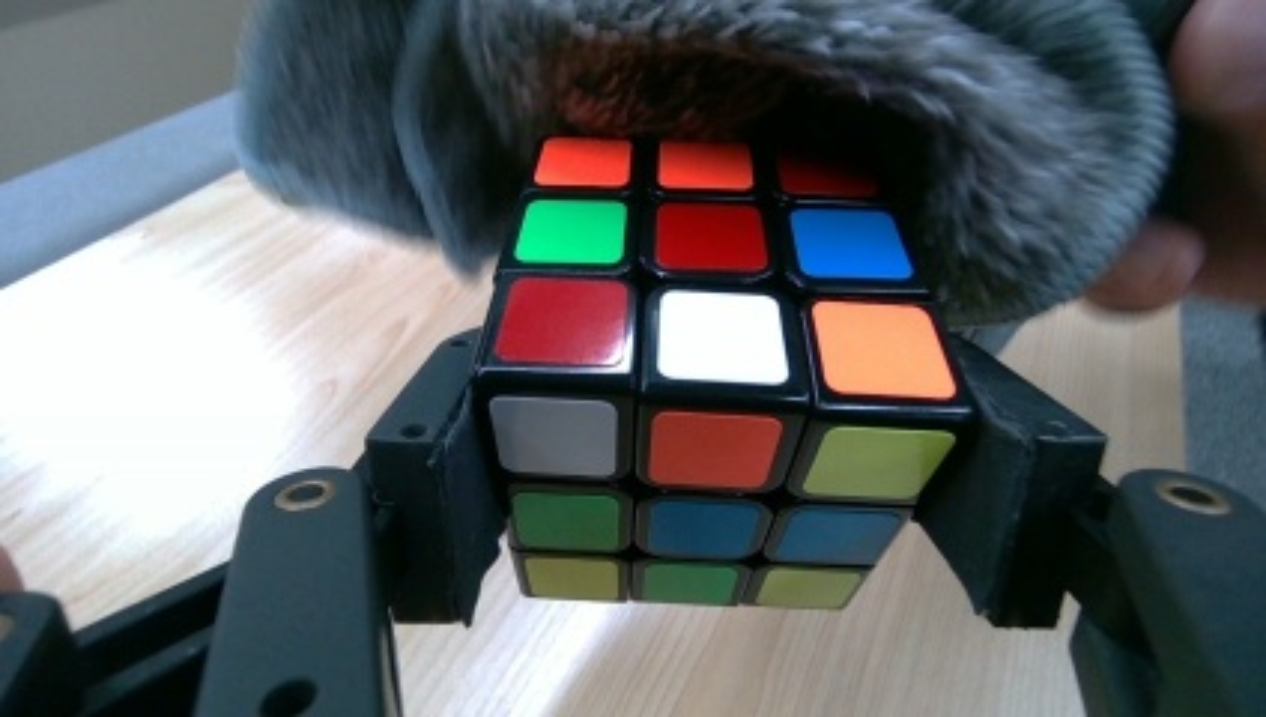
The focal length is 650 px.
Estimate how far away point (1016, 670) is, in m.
0.20
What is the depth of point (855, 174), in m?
0.10
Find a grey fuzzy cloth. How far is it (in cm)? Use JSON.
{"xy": [998, 97], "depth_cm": 9.8}
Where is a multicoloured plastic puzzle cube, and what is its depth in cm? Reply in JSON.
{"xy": [724, 401], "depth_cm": 7.7}
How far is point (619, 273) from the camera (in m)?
0.09
